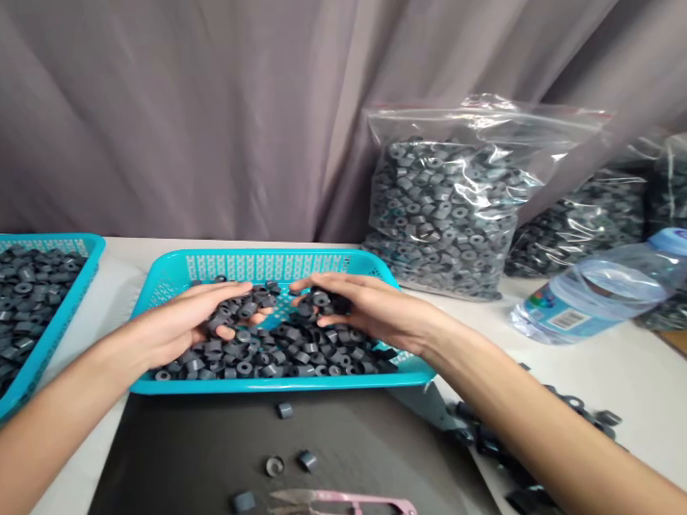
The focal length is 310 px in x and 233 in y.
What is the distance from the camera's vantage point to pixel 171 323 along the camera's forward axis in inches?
8.67

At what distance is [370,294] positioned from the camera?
28.5 cm

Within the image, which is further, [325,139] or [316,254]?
[316,254]

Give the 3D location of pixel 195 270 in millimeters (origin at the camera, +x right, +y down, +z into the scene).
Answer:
(-192, 24, 368)

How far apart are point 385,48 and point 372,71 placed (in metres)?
0.026

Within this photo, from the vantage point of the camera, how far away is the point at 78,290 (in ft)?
0.889

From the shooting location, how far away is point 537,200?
0.511m

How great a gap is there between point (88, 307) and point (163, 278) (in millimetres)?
107

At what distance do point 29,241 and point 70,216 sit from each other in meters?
0.083

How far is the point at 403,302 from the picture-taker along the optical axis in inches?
11.04

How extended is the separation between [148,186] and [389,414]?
0.437 metres

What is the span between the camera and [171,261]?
329 mm

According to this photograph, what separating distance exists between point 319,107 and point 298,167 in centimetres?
9.0

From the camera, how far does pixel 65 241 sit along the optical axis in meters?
0.327

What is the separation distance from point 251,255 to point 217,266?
4.9cm

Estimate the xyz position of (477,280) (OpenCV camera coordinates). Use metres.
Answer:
(0.150, 0.034, 0.420)

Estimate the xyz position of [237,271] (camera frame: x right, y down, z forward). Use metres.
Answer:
(-0.139, 0.024, 0.384)

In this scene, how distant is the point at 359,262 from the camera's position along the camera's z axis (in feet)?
1.355

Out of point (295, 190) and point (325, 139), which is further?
point (295, 190)

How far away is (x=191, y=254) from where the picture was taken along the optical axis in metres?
0.349
